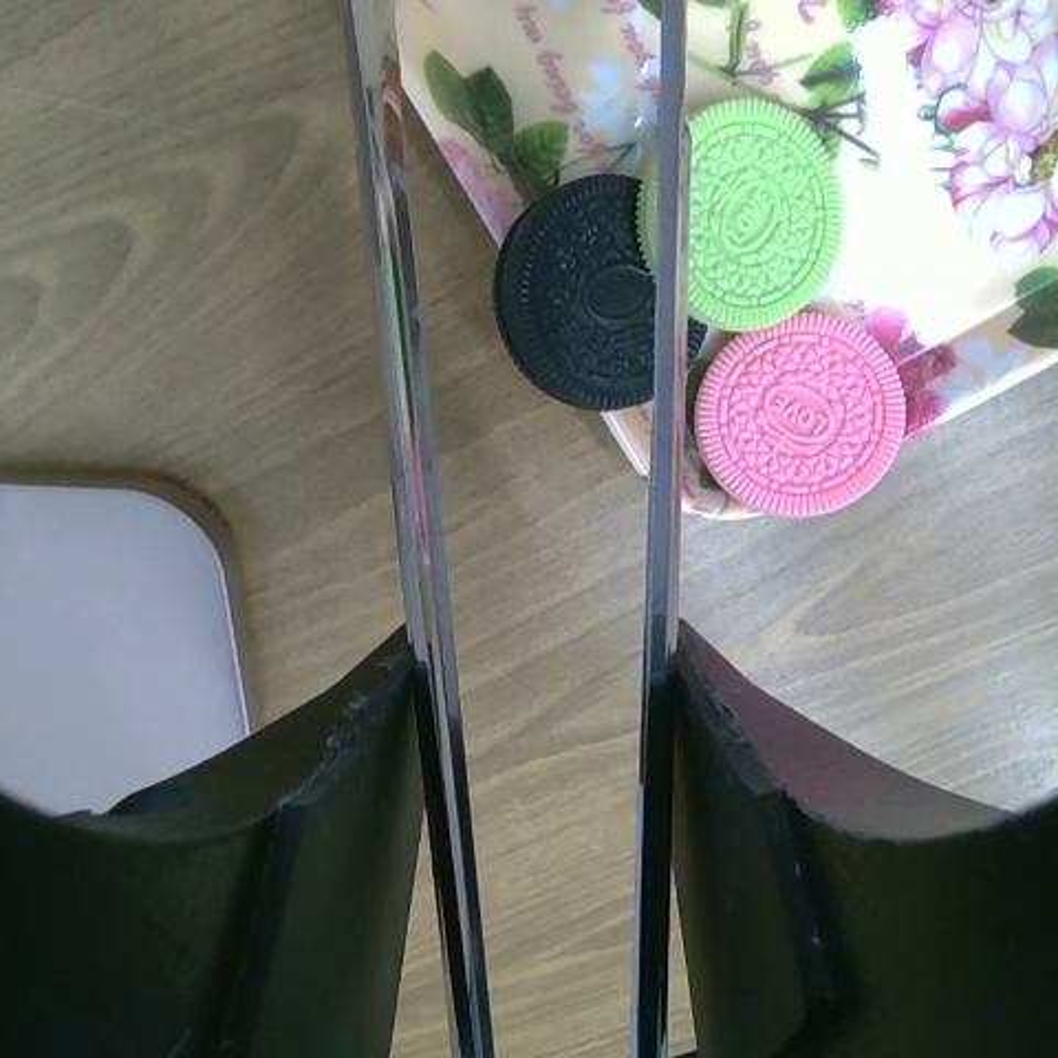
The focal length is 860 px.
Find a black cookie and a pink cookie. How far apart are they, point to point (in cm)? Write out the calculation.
Black cookie: at (574, 285), depth ≈ 16.8 cm
Pink cookie: at (799, 413), depth ≈ 18.8 cm
Offset across the image ≈ 5.4 cm
Depth offset = 18.8 − 16.8 = 2.0 cm
Distance = √(offset across the image² + depth offset²) = √(5.4² + 2.0²) = 5.8 cm
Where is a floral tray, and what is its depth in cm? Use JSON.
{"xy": [1015, 230], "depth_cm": 18.8}
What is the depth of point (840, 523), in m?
0.219
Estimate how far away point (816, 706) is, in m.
0.239
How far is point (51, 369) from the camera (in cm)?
20.2
